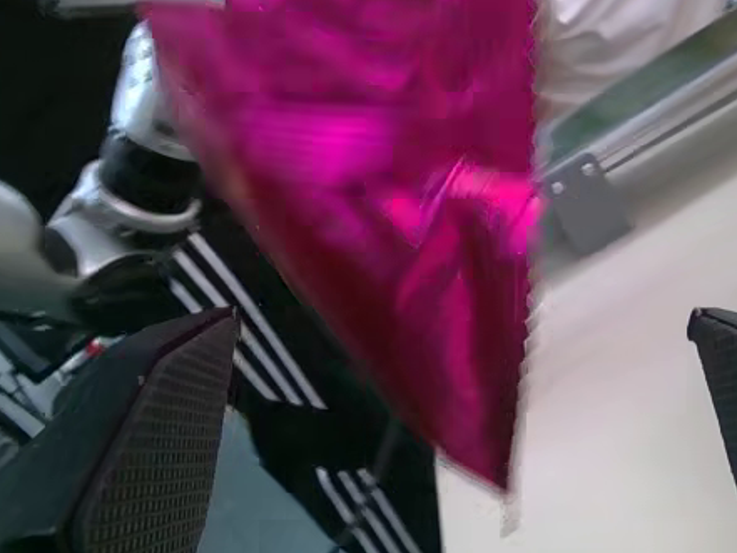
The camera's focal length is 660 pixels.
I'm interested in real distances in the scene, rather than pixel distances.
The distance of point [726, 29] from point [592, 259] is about 19.1 centimeters.
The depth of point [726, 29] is 44.3 centimeters.
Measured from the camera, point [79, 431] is 6.7 centimeters away.
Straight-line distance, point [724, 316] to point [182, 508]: 7.8 centimeters.
